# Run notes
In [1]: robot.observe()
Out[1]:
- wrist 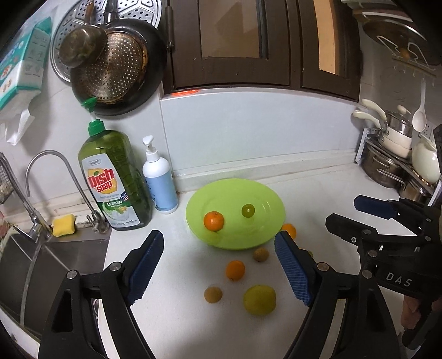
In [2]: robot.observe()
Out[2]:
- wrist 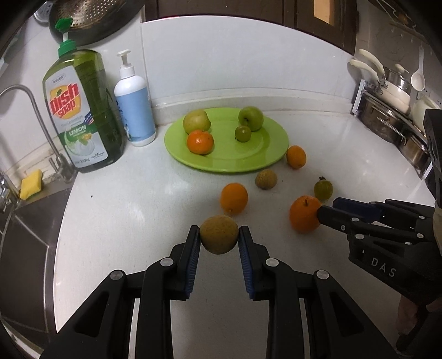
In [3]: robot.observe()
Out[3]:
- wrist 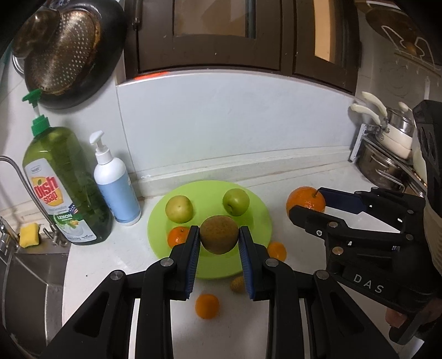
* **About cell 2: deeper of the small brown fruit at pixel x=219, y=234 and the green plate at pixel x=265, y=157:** the green plate
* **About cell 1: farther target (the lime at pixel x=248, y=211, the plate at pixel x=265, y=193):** the plate
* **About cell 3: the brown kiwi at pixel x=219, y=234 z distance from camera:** 10.7 centimetres
